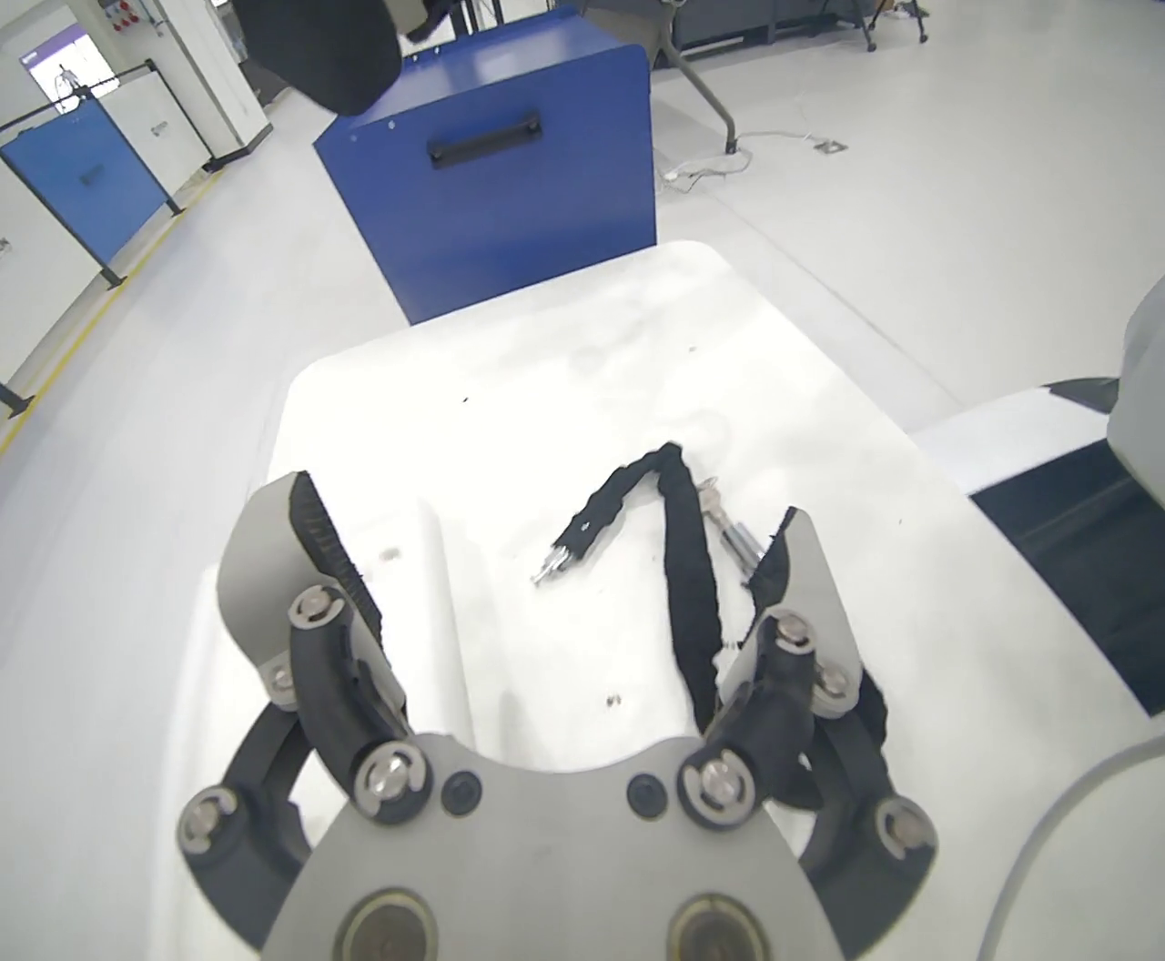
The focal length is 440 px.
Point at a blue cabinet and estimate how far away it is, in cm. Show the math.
Location: (501, 180)
Endpoints: (348, 211), (650, 111)
Size in pixels = sqrt((650 - 348)^2 + (211 - 111)^2) = 318 px
Actual size ≈ 40.3 cm
Distance = focal length * actual size / size in pixels = 440 * 40.3 / 318 = 55.8 cm
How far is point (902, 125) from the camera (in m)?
1.988
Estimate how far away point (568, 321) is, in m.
0.533
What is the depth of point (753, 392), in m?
0.402
